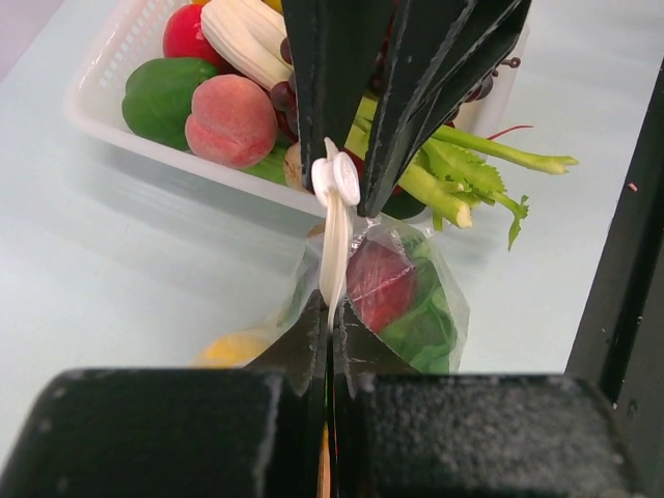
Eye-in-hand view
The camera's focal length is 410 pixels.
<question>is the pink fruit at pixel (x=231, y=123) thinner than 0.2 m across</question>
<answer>Yes</answer>
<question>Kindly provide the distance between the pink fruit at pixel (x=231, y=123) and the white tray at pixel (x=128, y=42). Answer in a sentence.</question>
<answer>The real-world distance between the pink fruit at pixel (x=231, y=123) and the white tray at pixel (x=128, y=42) is approximately 0.168 m.</answer>
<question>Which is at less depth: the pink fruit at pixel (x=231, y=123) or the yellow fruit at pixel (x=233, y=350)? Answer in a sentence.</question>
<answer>The pink fruit at pixel (x=231, y=123) and the yellow fruit at pixel (x=233, y=350) differ in depth, and the closer of them is the yellow fruit.</answer>
